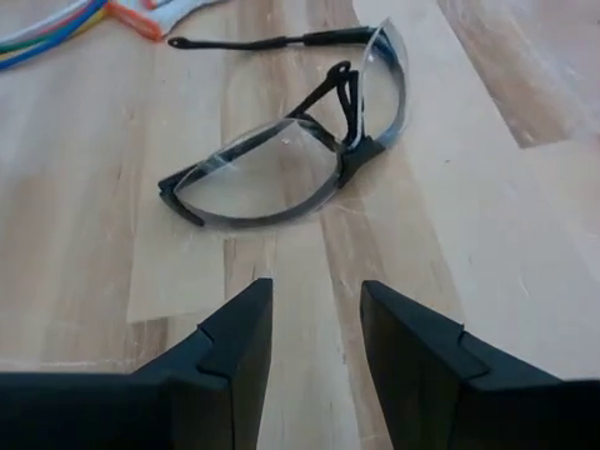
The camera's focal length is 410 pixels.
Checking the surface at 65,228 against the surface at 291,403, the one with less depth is the surface at 291,403.
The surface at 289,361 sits 149 millimetres from the camera.
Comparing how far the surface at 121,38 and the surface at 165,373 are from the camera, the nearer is the surface at 165,373.
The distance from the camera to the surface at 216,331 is 73 millimetres.
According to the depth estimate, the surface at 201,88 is 241 millimetres from the camera.
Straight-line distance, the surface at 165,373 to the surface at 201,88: 214 millimetres.
